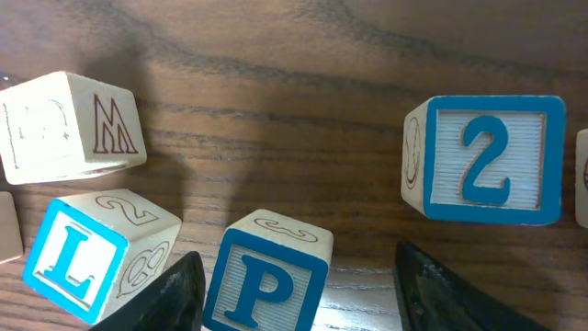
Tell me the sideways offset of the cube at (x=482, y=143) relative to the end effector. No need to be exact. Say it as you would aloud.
forty-five millimetres to the right
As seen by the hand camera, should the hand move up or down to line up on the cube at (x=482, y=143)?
up
